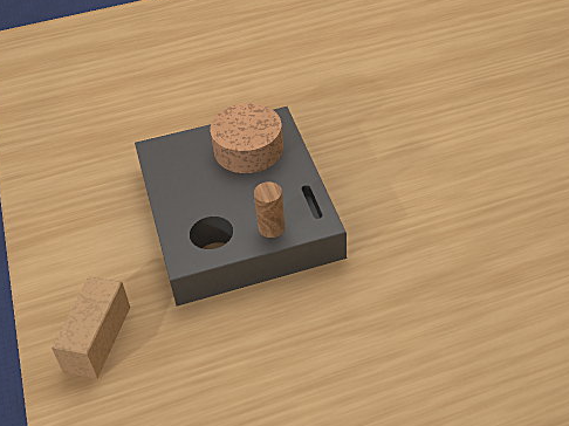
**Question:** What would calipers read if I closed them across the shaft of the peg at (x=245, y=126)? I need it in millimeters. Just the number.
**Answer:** 48

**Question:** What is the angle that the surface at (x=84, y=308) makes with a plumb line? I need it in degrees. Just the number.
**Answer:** 90

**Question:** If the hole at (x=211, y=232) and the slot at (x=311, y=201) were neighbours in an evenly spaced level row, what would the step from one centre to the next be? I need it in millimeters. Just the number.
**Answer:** 68

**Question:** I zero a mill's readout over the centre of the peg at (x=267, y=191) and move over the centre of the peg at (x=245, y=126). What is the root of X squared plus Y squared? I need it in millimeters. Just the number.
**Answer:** 76

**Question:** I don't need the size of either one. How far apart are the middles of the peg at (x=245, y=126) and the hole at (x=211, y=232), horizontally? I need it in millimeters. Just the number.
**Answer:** 78

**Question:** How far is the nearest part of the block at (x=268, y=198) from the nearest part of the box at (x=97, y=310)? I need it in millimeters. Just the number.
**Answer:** 27

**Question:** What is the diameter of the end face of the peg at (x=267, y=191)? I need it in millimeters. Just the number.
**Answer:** 17

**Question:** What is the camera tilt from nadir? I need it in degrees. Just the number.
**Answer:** 42

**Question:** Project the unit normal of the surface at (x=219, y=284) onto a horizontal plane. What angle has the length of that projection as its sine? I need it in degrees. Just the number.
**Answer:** 90

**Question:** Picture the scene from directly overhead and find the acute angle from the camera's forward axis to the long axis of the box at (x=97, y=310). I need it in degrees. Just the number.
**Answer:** 18

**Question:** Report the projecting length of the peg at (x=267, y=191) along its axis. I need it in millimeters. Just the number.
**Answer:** 33

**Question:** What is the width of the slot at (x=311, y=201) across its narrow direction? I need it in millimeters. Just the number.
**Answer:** 6

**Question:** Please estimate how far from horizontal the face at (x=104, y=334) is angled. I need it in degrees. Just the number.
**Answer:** 89

